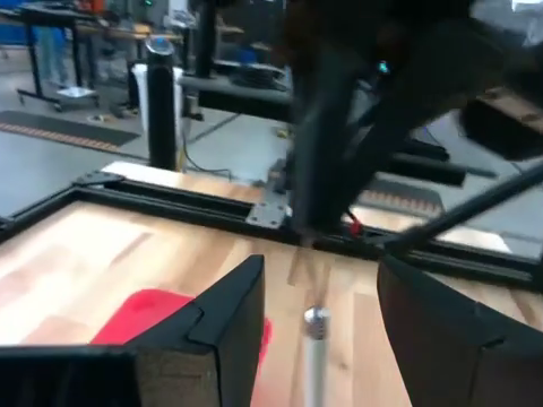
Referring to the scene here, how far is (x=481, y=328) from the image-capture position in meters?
0.062

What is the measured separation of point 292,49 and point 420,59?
0.045 metres

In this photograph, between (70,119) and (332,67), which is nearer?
(332,67)

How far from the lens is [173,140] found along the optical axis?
1891 millimetres

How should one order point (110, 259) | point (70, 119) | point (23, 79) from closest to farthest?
point (110, 259) → point (70, 119) → point (23, 79)

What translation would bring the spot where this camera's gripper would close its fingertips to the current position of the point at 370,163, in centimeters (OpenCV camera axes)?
(1.6, -3.3, 0.7)

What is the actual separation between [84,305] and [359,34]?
15.53 inches

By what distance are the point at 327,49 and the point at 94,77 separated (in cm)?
513.7

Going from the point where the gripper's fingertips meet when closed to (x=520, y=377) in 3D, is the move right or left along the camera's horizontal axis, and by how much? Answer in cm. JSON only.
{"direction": "right", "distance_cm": 1.9}

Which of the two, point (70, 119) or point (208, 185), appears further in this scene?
point (70, 119)

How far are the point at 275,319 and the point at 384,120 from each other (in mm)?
330

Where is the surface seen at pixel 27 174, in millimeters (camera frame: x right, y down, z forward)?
(-1671, -198, 2582)

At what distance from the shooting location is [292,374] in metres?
0.340

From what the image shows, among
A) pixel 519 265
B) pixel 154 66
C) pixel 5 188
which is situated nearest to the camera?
pixel 519 265

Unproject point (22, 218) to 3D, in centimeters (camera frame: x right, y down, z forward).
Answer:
(-33.0, 2.0, 49.8)

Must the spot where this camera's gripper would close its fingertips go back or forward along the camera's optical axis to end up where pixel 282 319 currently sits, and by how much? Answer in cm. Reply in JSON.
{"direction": "forward", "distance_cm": 29.7}

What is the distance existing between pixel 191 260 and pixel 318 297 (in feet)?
0.565

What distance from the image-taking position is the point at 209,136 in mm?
3828

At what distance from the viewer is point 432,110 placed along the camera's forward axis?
11.6cm

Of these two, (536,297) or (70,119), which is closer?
(536,297)

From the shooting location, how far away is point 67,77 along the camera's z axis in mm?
4383

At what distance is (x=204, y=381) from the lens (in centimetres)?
5.2

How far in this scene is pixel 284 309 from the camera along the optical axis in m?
0.421

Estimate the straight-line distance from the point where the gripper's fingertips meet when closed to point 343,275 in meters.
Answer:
0.399

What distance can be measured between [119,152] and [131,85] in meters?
1.561

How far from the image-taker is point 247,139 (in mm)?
3892

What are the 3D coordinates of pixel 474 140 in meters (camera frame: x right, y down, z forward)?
(0.097, -0.030, 0.169)
